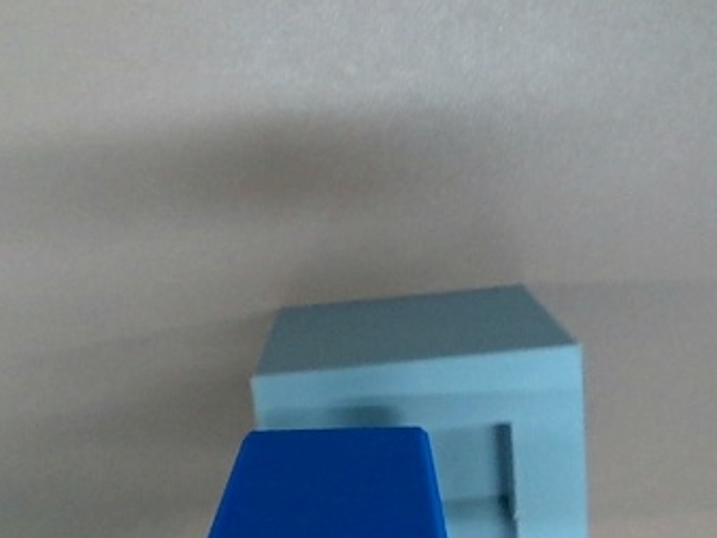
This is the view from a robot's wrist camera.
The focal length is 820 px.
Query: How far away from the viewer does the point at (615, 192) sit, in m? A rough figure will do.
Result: 0.29 meters
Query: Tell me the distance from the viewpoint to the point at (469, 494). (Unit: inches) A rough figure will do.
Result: 9 inches
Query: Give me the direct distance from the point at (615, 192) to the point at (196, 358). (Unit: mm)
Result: 161 millimeters
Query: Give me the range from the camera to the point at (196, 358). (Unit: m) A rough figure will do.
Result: 0.30 meters
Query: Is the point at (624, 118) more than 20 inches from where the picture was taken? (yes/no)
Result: no
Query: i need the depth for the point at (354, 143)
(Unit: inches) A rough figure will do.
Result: 11 inches
